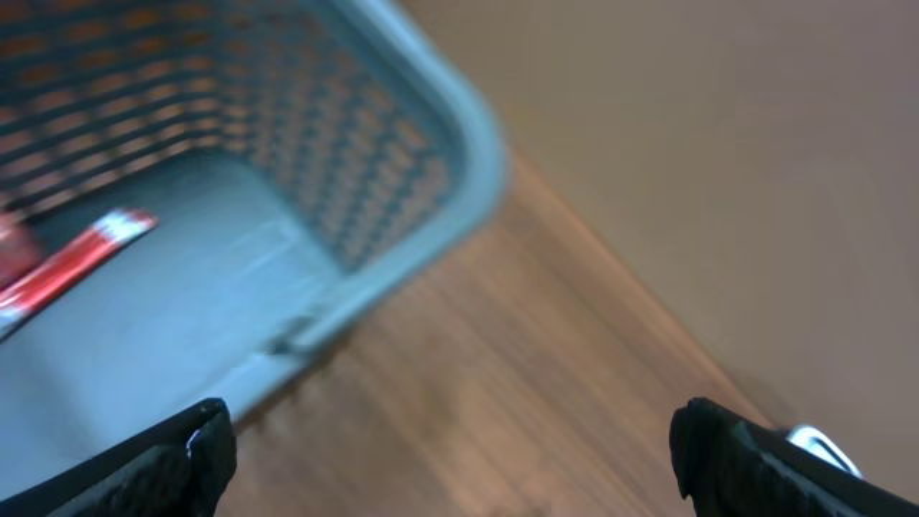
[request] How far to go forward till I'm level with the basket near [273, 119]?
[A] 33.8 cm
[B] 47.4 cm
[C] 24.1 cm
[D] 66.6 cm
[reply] A
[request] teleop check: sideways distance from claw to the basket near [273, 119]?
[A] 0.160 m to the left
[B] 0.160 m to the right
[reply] A
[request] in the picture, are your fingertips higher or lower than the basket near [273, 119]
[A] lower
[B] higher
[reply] A
